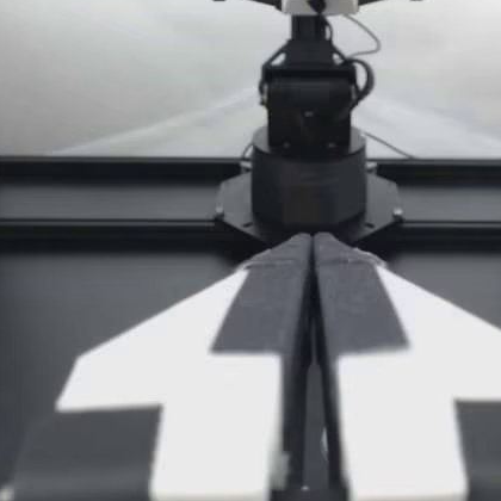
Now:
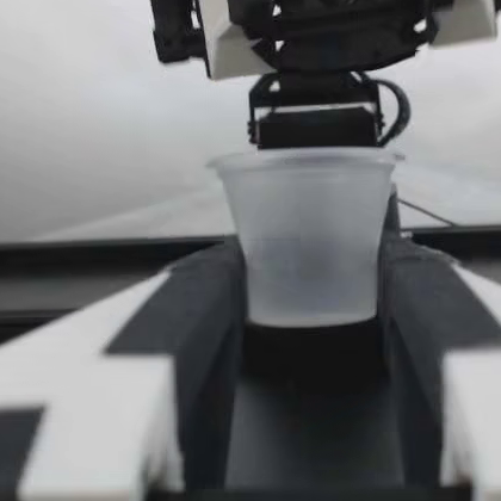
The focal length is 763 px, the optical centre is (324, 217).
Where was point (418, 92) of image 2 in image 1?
[388, 41]
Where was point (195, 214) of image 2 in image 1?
[202, 132]
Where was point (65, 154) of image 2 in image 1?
[97, 81]
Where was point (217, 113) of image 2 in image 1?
[223, 52]
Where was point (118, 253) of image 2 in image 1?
[149, 170]
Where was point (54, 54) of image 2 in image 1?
out of view
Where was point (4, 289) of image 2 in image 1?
[65, 198]
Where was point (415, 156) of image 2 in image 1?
[383, 93]
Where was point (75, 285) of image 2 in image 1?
[120, 197]
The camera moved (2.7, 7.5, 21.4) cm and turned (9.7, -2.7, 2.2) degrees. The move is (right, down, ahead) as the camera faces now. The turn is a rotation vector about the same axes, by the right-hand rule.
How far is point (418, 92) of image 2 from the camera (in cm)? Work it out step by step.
Same point in image 1: (388, 41)
Lens distortion: small
With the camera's turn undone = (388, 41) rotated by (-9.7, 2.7, -2.2) degrees = (418, 170)
Disparity in y = 170 - 92 = 78 px
Pixels from centre = 170 - 217 = -47 px
Depth = (focal length * move down - pixels from centre * move ahead) / disparity = (763 * 7.5 - (-47) * 21.4) / 78 = (5722.5 - (-1005.8)) / 78 = 6728.3 / 78 = 86.3 cm
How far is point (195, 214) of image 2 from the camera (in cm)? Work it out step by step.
Same point in image 1: (202, 132)
Lens distortion: small
With the camera's turn undone = (202, 132) rotated by (-9.7, 2.7, -2.2) degrees = (238, 266)
Disparity in y = 266 - 214 = 52 px
Pixels from centre = 266 - 217 = 49 px
Depth = (focal length * move down - pixels from centre * move ahead) / disparity = (763 * 7.5 - 49 * 21.4) / 52 = (5722.5 - 1048.6) / 52 = 4673.9 / 52 = 89.9 cm
